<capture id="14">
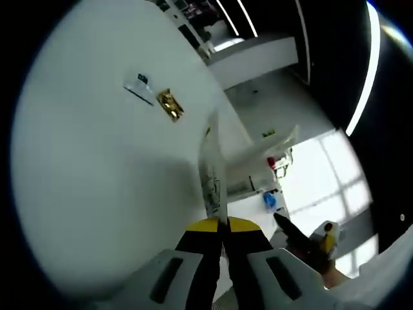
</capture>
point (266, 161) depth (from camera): 245 millimetres
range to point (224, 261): 193 millimetres
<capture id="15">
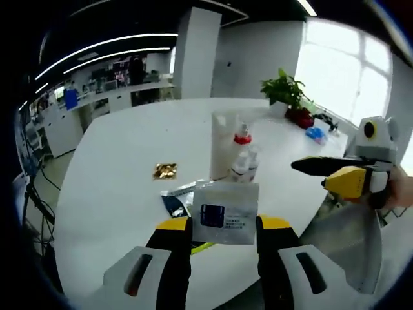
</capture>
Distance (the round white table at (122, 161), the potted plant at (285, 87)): 1065 millimetres
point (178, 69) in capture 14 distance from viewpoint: 325 millimetres
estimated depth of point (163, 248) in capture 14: 110 millimetres
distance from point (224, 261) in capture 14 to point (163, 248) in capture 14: 138 millimetres
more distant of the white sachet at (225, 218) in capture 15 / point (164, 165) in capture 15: Point (164, 165) in capture 15
